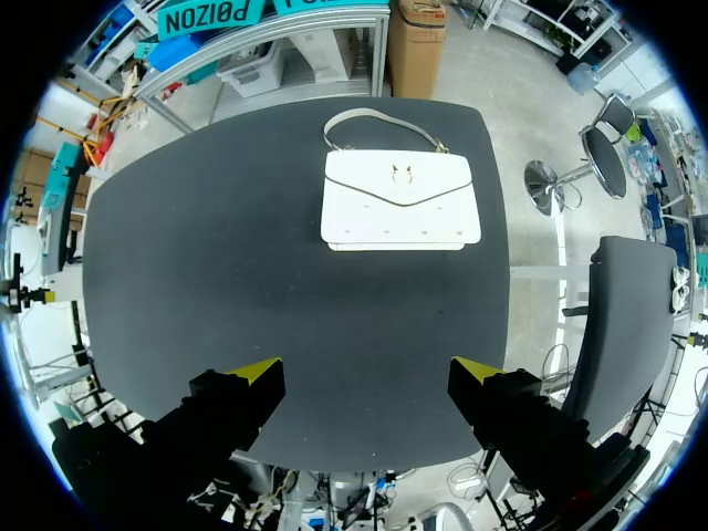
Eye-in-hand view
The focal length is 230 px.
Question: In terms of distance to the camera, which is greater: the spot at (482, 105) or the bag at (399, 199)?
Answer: spot at (482, 105)

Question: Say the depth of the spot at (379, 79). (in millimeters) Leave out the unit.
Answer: 686

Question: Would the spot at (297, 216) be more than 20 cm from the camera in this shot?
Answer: yes

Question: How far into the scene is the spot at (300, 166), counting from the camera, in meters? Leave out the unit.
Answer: 0.327

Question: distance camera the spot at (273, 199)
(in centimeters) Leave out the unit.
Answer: 32.7

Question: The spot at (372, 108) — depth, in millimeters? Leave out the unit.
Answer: 326

